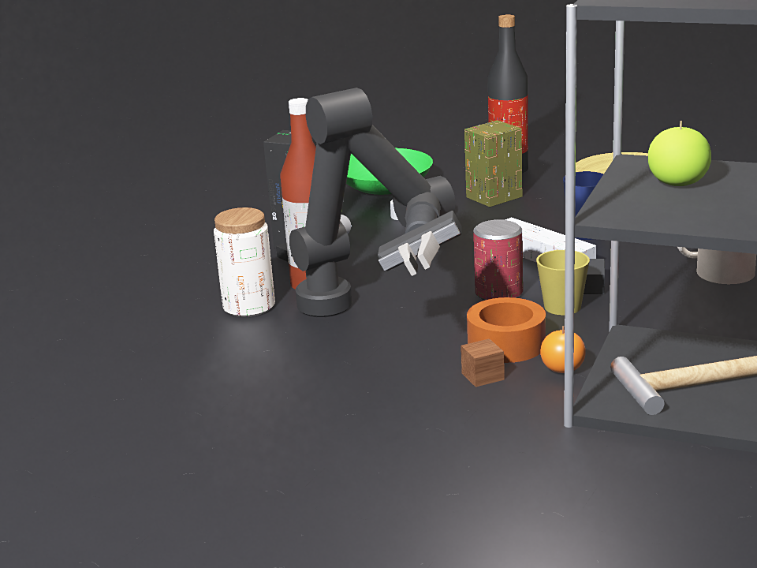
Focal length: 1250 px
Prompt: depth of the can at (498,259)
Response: Roughly 6.2 feet

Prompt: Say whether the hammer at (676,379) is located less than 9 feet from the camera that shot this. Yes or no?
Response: Yes

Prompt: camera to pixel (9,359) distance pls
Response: Roughly 6.0 feet

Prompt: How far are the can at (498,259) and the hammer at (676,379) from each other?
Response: Roughly 1.2 feet

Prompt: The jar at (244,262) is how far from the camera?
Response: Roughly 6.1 feet

